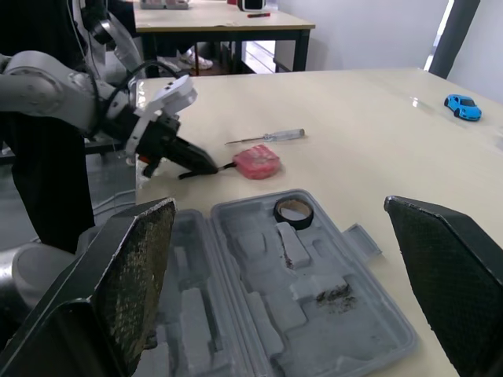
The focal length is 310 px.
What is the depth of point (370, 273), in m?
0.27
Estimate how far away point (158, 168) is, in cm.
43.1
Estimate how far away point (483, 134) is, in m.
0.55
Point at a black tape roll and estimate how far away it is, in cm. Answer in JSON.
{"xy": [295, 204], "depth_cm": 34.9}
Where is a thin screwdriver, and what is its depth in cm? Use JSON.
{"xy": [294, 133], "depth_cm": 49.5}
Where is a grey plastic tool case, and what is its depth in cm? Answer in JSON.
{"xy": [241, 313], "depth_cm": 24.1}
